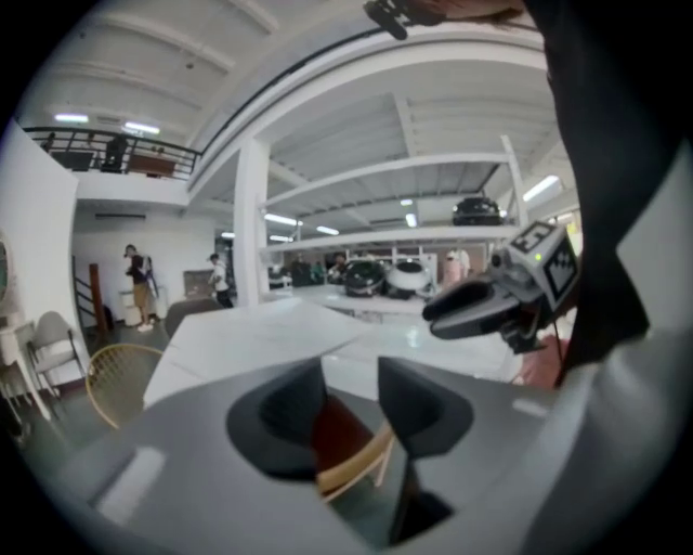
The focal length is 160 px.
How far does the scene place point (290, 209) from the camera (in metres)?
1.492

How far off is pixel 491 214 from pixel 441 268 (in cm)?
518.3

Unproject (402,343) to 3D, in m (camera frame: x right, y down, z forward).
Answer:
(0.418, 0.497, 1.155)

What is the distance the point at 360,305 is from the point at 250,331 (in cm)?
61.4

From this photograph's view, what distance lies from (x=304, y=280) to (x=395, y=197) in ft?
4.025

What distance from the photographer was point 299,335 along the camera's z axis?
0.524 meters

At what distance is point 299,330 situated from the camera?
22.18 inches

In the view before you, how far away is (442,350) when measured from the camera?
0.963 metres

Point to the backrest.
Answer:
(357, 462)

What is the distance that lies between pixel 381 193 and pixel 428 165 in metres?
0.523

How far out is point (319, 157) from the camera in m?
2.020

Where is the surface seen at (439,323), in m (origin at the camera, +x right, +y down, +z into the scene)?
(0.098, 0.049, 0.158)

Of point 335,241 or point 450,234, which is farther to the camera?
point 335,241

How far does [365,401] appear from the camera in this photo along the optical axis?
3.187 ft

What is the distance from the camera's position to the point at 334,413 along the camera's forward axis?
48.8cm

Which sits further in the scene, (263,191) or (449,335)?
(263,191)

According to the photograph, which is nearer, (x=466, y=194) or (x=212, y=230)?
(x=466, y=194)

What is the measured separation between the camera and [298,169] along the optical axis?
2268 mm
